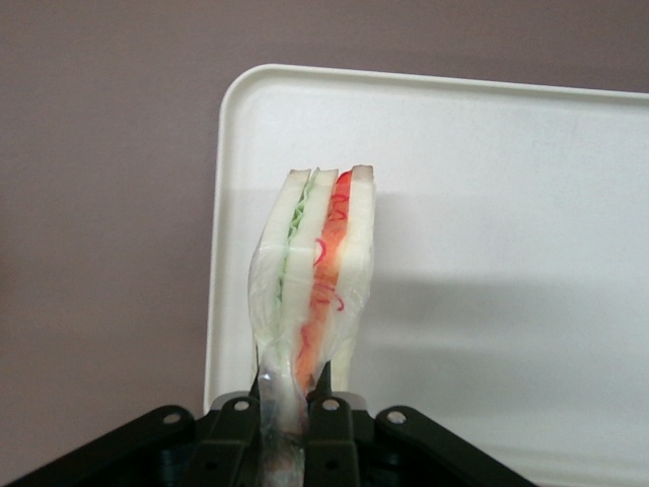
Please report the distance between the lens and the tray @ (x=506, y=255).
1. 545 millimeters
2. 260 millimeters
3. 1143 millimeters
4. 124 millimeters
2. 260 millimeters
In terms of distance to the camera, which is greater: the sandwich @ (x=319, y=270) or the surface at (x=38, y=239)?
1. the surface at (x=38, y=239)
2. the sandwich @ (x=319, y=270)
1. the surface at (x=38, y=239)
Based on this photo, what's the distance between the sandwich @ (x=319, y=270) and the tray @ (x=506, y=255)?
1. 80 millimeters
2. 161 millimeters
2. 161 millimeters
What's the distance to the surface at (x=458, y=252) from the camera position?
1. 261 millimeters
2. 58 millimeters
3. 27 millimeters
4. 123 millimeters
1. 261 millimeters
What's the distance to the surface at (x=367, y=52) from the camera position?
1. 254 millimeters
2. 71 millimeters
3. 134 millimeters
1. 254 millimeters
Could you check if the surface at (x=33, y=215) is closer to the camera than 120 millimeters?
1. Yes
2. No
2. No
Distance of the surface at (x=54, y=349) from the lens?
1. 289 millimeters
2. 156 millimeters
1. 289 millimeters
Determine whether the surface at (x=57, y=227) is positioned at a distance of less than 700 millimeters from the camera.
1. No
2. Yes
2. Yes
